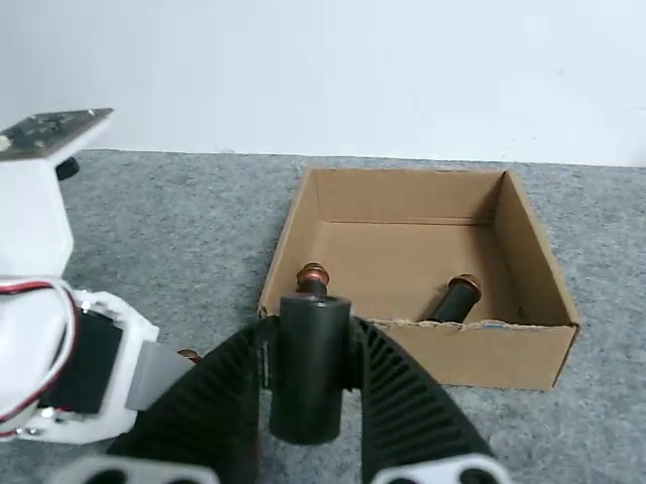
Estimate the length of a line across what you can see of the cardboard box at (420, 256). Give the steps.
Real size ≈ 17.5 cm
Edges: (290, 208), (578, 315)
Size in the image = √((578 − 290)² + (315 − 208)²) = 307 px
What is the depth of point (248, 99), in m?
0.46
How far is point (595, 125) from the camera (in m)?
0.43
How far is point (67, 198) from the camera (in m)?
0.43
